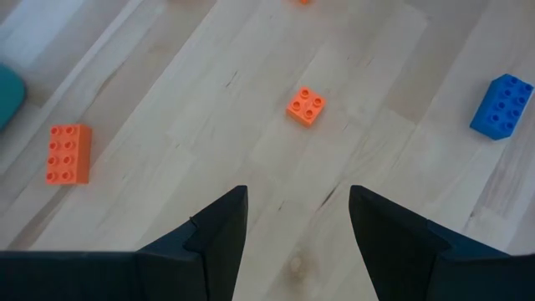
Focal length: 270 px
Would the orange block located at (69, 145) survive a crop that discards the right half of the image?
yes
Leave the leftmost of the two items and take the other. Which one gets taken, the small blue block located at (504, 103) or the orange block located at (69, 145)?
the small blue block
